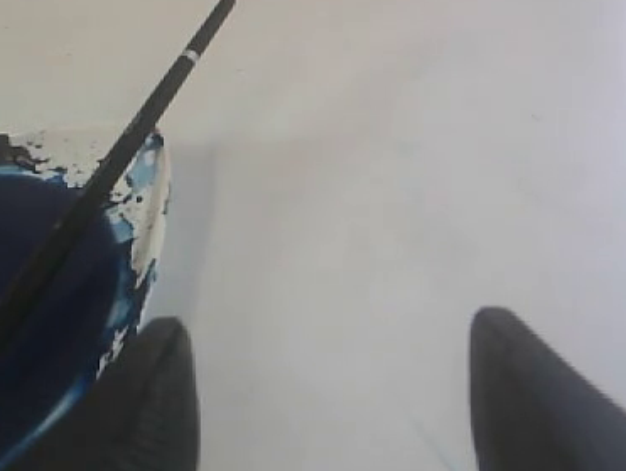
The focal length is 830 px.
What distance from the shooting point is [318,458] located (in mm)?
291

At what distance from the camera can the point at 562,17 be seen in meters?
0.494

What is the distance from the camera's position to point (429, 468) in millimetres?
283

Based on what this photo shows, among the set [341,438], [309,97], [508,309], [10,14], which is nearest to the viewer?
[341,438]

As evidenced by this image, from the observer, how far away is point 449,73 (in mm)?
463

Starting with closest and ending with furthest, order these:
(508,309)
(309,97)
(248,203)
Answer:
(508,309)
(248,203)
(309,97)

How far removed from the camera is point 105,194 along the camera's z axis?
1.306ft

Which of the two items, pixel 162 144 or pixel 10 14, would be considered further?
pixel 10 14

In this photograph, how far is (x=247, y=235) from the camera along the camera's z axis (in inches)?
14.98

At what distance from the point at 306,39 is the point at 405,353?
10.20 inches

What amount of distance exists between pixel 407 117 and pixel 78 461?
0.368 meters

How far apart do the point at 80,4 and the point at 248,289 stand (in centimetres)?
33.9

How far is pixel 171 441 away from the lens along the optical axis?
10.8cm

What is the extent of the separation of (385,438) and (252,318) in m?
0.078

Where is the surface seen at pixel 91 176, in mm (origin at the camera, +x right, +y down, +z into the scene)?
(-108, -29, 405)

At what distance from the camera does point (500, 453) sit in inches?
4.19

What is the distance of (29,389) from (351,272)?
134 mm

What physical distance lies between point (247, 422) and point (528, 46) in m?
0.285

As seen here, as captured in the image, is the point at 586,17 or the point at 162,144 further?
the point at 586,17

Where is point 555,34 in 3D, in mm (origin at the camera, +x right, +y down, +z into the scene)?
(142, -118, 480)

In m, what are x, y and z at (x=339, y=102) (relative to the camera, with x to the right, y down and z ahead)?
(0.015, -0.074, 0.454)

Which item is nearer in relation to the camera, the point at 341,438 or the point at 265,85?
the point at 341,438

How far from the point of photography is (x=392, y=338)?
326 millimetres
